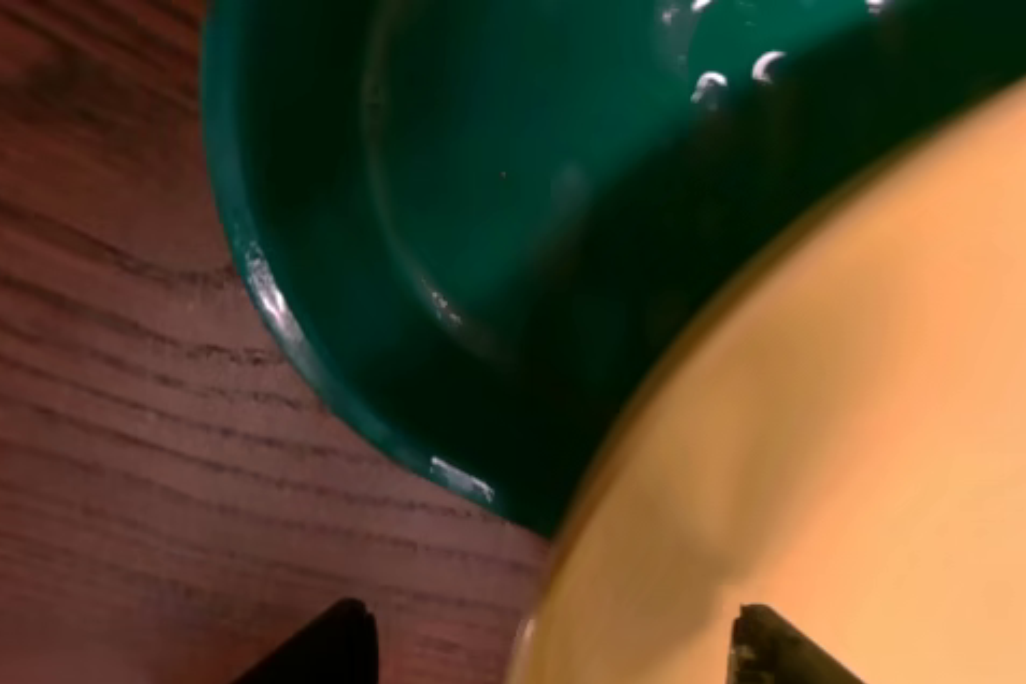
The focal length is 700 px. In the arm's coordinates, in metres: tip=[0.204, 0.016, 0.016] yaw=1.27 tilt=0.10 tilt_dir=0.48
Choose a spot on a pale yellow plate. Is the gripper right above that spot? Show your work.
Pale yellow plate: pixel (921, 461)
Going straight down, the gripper lands at: (543, 607)
Offset right in the picture ≈ 0.054 m
Offset up in the picture ≈ 0.020 m
Picture right, in the arm's axes = (cos(yaw), sin(yaw)) = (cos(1.27), sin(1.27)) = (0.296, 0.955)
Picture up, in the arm's axes = (-sin(yaw), cos(yaw)) = (-0.955, 0.296)
Move = offset right × picture right + offset up × picture up = 0.054 × (0.296, 0.955) + 0.020 × (-0.955, 0.296) = (-0.003, 0.057) m
New position = tip + move = (0.204, 0.016) + (-0.003, 0.057) = (0.201, 0.073) m
Length of the move = √((-0.003)² + 0.057²) = 0.057 m
Lined up (within 0.02 m)? 0.057 ≥ 0.02, so no
